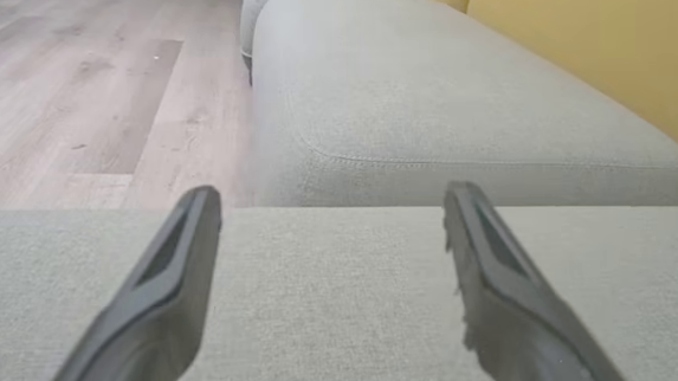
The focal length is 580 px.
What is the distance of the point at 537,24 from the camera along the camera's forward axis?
1.272 meters

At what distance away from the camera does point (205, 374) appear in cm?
29.4

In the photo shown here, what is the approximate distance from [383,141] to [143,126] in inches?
39.67

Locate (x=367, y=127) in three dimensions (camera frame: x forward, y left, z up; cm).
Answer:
(70.9, -3.5, 7.8)

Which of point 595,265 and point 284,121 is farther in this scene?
point 284,121

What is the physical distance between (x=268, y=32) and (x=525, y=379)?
50.45 inches

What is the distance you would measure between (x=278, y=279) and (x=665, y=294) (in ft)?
0.835

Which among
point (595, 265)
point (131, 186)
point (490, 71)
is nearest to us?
point (595, 265)

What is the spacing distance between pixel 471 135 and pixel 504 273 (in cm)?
65.5

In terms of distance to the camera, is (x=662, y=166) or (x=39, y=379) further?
(x=662, y=166)

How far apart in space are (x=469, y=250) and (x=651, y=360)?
0.297 metres

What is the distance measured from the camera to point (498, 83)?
87.1 centimetres

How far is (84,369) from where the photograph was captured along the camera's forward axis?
0.069 meters

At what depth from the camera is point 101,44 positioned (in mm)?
2181

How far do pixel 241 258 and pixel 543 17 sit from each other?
3.566 feet

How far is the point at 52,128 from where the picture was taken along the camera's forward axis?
4.726 ft

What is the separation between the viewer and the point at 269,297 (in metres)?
0.355

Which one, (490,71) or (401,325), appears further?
(490,71)

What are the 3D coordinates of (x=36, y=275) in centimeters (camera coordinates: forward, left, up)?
(36.1, 19.0, -5.3)

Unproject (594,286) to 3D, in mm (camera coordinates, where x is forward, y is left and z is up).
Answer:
(391, -170, -64)

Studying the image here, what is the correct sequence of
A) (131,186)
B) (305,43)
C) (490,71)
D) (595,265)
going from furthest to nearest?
(131,186)
(305,43)
(490,71)
(595,265)

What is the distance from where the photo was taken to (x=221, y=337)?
0.318m

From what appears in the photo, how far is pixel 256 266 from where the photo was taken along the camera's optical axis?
15.13 inches
